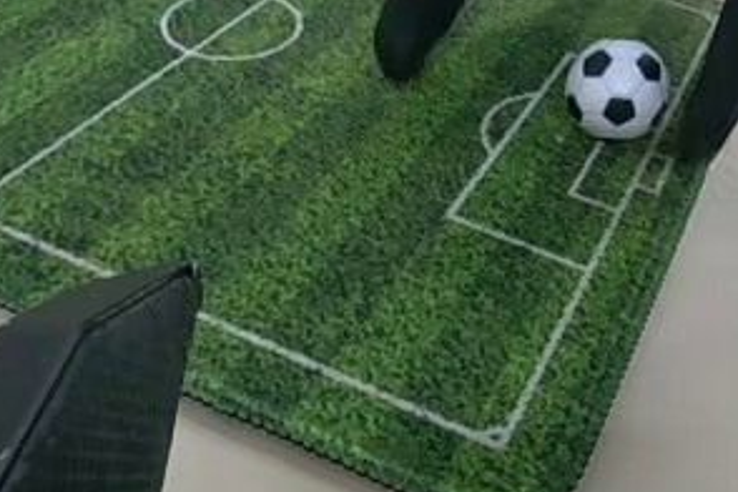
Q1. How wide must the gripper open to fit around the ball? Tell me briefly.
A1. Something like 2.4 cm.

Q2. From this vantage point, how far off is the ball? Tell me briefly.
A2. About 22.7 cm from the camera.

